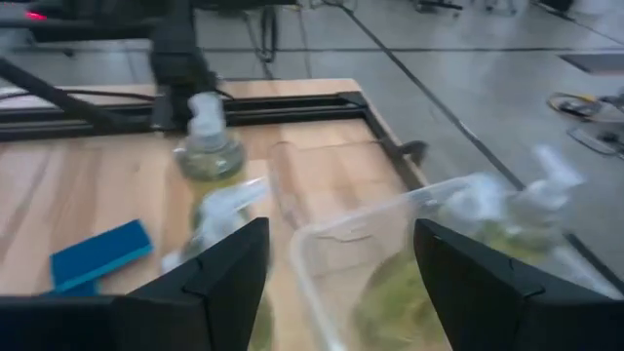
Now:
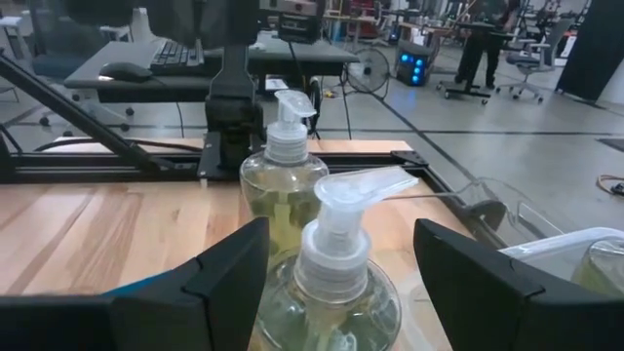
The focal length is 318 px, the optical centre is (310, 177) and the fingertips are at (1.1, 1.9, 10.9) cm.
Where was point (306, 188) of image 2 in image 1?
[230, 169]
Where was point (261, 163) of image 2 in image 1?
[191, 152]
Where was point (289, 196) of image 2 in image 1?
[219, 175]
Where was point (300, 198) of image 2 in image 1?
[229, 175]
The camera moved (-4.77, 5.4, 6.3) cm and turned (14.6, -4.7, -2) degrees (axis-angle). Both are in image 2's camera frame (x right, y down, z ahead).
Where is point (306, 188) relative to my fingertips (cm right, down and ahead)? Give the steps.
Match in image 1: (230, 169)
Lens distortion: small
Corrected for the turn = (230, 169) rotated by (-14.6, 4.7, 2) degrees = (255, 248)
Parallax in y = 248 - 188 = 60 px
Pixels from centre = 248 - 177 = 71 px
Depth = (focal length * move down - pixels from centre * move ahead) / parallax = (318 * 5.4 - 71 * 6.3) / 60 = (1717.2 - 447.3) / 60 = 1269.9 / 60 = 21.2 cm
Right of the camera = (x - centre x) * depth / focal length = (306 - 310) * 21.2 / 318 = -0.3 cm
Down from the camera = (y - centre y) * depth / focal length = (188 - 177) * 21.2 / 318 = 0.7 cm
From the fingertips = (right, down, depth) - fingertips = (-0.3, 0.7, 21.2) - (1.1, 1.9, 10.9) = (-1.4, -1.2, 10.3) cm
Between the fingers? no
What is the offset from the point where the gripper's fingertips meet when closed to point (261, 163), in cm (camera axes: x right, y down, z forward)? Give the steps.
Match in image 1: (191, 152)
Lens distortion: small
Corrected for the turn = (191, 152) rotated by (-14.6, 4.7, 2) degrees = (218, 230)
Parallax in y = 230 - 163 = 67 px
Pixels from centre = 230 - 177 = 53 px
Depth = (focal length * move down - pixels from centre * move ahead) / parallax = (318 * 5.4 - 53 * 6.3) / 67 = (1717.2 - 333.9) / 67 = 1383.3 / 67 = 20.6 cm
Right of the camera = (x - centre x) * depth / focal length = (261 - 310) * 20.6 / 318 = -3.2 cm
Down from the camera = (y - centre y) * depth / focal length = (163 - 177) * 20.6 / 318 = -0.9 cm
From the fingertips = (right, down, depth) - fingertips = (-3.2, -0.9, 20.6) - (1.1, 1.9, 10.9) = (-4.3, -2.8, 9.7) cm
Between the fingers? no
